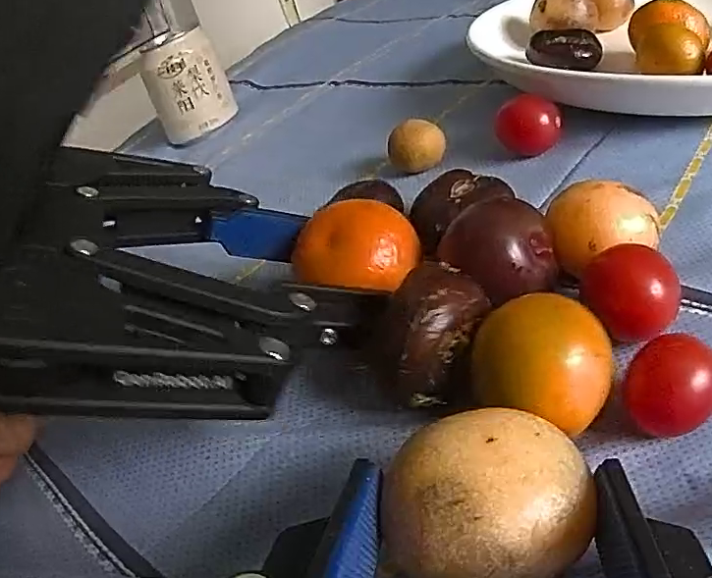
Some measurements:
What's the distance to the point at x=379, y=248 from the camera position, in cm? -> 19.8
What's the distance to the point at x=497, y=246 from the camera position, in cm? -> 18.1
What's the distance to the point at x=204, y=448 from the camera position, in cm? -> 18.7
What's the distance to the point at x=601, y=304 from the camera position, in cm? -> 16.5
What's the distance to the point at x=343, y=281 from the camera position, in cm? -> 19.7
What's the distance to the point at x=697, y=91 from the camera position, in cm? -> 22.6
